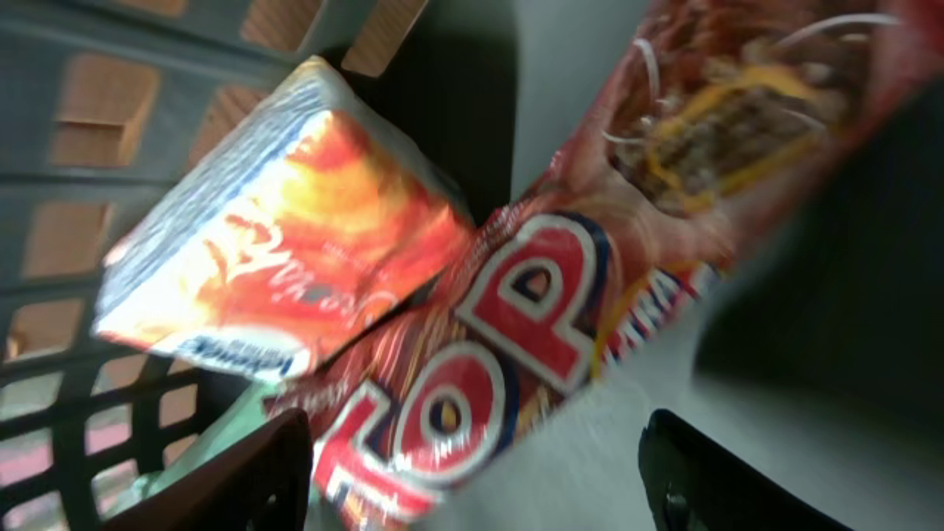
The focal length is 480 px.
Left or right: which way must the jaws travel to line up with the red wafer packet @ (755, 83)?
right
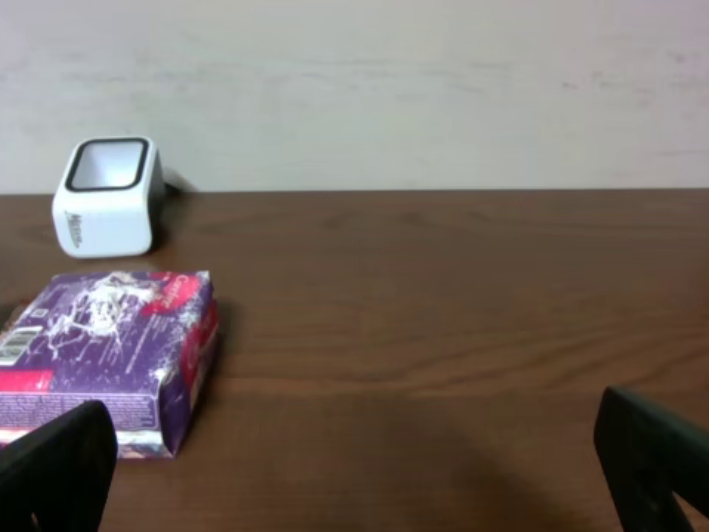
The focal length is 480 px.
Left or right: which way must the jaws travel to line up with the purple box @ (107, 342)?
left
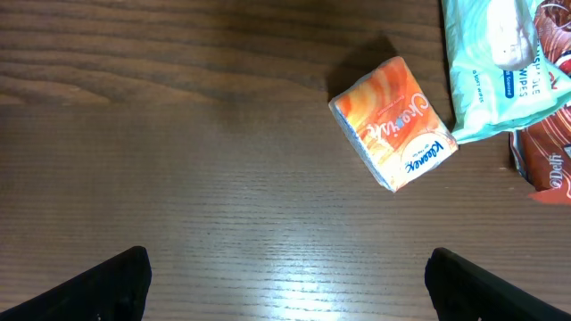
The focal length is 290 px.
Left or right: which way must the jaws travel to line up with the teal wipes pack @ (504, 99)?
right
